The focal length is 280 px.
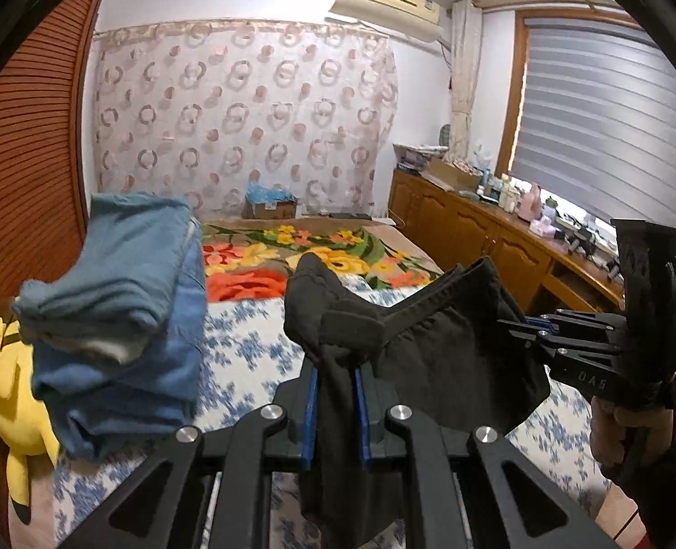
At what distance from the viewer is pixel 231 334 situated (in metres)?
0.325

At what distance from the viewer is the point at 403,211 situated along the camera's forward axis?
85.43 inches

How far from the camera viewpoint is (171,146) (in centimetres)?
151.5

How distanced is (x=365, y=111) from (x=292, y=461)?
220.4 centimetres

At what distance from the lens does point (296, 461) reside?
6.1cm

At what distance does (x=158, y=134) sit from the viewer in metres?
1.431

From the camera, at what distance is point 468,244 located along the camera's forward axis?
1.545 meters

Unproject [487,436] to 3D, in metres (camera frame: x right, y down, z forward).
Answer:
(0.041, 0.044, 0.059)

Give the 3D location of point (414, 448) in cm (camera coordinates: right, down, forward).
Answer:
(1.9, 4.4, 5.9)

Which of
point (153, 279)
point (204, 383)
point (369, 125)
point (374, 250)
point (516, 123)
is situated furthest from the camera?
point (369, 125)

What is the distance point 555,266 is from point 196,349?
1417mm

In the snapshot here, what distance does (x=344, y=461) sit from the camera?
0.101 metres

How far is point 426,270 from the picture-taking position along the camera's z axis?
1.159 metres

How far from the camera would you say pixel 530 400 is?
160 mm

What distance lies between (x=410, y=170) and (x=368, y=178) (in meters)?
0.346

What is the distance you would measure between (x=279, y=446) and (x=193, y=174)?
2.046 m

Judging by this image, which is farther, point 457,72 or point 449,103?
point 449,103

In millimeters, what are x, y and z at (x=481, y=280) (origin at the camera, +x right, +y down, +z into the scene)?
(106, 3, 187)

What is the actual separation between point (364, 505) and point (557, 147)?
2041mm

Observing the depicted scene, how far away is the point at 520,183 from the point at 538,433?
190.4cm

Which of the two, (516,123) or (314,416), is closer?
(314,416)

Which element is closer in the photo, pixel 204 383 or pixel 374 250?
pixel 204 383

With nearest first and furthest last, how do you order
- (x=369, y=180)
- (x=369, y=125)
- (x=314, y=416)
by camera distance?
1. (x=314, y=416)
2. (x=369, y=125)
3. (x=369, y=180)
